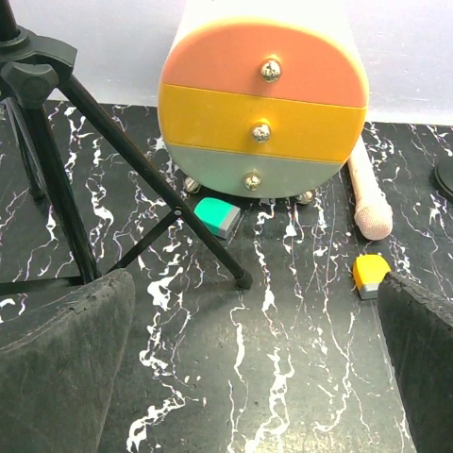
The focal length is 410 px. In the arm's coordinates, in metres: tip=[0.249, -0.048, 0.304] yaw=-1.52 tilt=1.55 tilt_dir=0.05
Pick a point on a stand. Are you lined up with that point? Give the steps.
Stand: pixel (14, 65)
Going straight down, the gripper lands at: (214, 445)
Gap right in the picture ~ -0.130 m
Gap up in the picture ~ 0.122 m
Picture right, in the arm's axes = (cos(yaw), sin(yaw)) = (cos(-1.52), sin(-1.52)) = (0.051, -0.999)
Picture up, in the arm's axes = (-sin(yaw), cos(yaw)) = (0.999, 0.051)
Move = gap right * picture right + gap up * picture up = -0.130 * (0.051, -0.999) + 0.122 * (0.999, 0.051) = (0.115, 0.136) m
Target = tip + move = (0.249, -0.048) + (0.115, 0.136) = (0.364, 0.088) m
Distance to move = sqrt(0.115**2 + 0.136**2) = 0.178 m
Lined up (within 0.02 m)? 0.178 >= 0.02, so no
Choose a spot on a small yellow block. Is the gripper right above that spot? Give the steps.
Small yellow block: pixel (370, 268)
Going straight down, the gripper lands at: (214, 445)
Gap right in the picture ~ 0.174 m
Gap up in the picture ~ 0.196 m
Picture right, in the arm's axes = (cos(yaw), sin(yaw)) = (cos(-1.52), sin(-1.52)) = (0.051, -0.999)
Picture up, in the arm's axes = (-sin(yaw), cos(yaw)) = (0.999, 0.051)
Move = gap right * picture right + gap up * picture up = 0.174 * (0.051, -0.999) + 0.196 * (0.999, 0.051) = (0.205, -0.164) m
Target = tip + move = (0.249, -0.048) + (0.205, -0.164) = (0.454, -0.212) m
Distance to move = sqrt(0.205**2 + (-0.164)**2) = 0.263 m
Lined up (within 0.02 m)? 0.263 >= 0.02, so no
